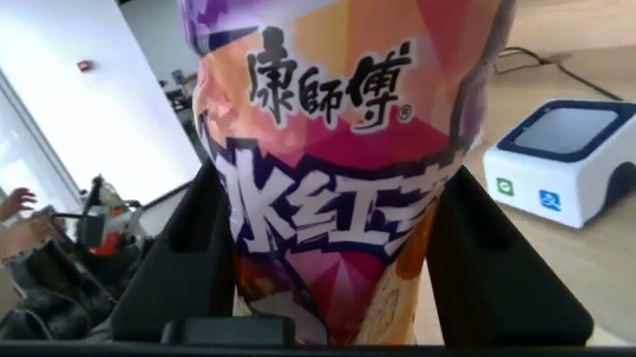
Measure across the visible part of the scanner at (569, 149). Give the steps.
True size ≈ 11.5 cm
Edges: (538, 107), (611, 204)
Size in the image = sqrt((611 - 538)^2 + (204 - 107)^2) = 121 px
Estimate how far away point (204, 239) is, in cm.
8.4
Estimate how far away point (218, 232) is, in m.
0.083
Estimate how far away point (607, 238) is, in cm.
30.2
